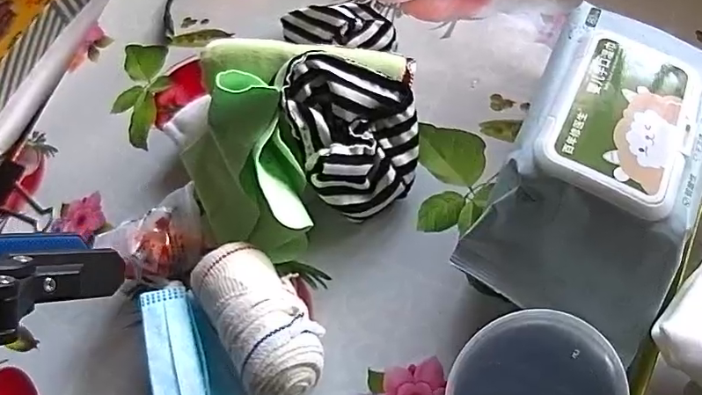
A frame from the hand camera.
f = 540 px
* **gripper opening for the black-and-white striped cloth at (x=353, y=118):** 6.0 centimetres
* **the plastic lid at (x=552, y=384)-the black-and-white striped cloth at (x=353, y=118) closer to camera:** the plastic lid
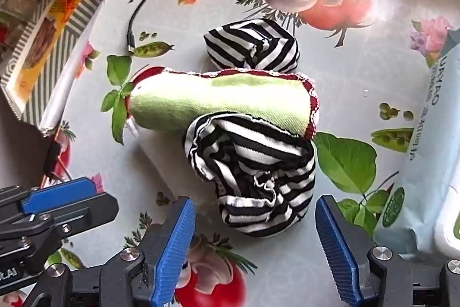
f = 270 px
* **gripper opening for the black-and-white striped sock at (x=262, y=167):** 8.0 centimetres
